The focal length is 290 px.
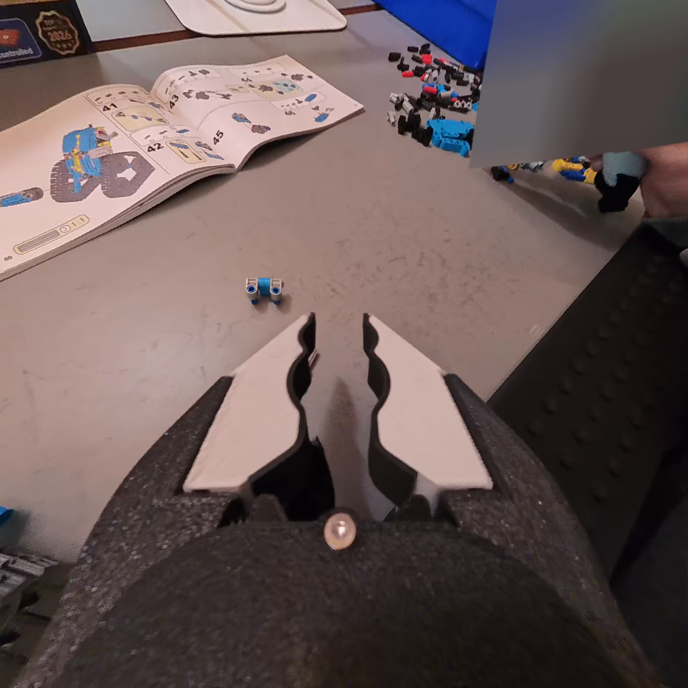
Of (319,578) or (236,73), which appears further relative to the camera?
(236,73)

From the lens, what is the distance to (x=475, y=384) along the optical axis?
0.21 meters

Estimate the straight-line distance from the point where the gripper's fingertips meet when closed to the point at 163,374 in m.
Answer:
0.12

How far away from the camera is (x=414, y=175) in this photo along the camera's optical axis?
11.72 inches

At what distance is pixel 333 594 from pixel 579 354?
24.0 cm

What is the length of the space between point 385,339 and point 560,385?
0.16 metres

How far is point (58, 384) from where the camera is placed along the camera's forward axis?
0.540 feet

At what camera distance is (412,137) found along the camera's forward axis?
325mm

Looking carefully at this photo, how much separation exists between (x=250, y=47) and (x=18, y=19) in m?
0.21

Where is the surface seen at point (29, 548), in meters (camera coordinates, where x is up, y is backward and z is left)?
(-0.095, -0.134, 0.146)

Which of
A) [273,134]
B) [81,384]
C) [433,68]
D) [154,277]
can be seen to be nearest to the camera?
[81,384]

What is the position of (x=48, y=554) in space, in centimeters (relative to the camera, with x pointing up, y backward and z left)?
(-9.8, -13.4, 13.7)

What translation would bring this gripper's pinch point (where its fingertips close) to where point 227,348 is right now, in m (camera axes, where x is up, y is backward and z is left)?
(-0.018, -0.037, 0.077)

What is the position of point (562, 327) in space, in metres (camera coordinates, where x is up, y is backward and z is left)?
(0.013, -0.227, -0.172)

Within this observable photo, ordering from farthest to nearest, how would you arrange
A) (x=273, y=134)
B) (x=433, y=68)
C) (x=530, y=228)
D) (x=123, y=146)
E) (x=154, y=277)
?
(x=433, y=68), (x=530, y=228), (x=273, y=134), (x=123, y=146), (x=154, y=277)

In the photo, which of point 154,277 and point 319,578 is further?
point 154,277

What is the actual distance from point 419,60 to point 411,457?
1.789 feet

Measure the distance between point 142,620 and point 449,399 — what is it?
78 mm

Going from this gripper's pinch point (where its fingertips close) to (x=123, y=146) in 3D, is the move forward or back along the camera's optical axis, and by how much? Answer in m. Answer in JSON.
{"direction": "forward", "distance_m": 0.075}

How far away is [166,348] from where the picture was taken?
183 millimetres

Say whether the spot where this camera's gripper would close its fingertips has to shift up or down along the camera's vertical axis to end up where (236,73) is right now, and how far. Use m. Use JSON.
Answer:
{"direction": "up", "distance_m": 0.274}

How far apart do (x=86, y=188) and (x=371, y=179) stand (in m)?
0.23

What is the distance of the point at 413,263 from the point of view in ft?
0.81

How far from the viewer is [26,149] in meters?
0.22

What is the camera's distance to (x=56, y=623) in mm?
111

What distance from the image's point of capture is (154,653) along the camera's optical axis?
3.9 centimetres

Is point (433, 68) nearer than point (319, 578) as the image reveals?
No
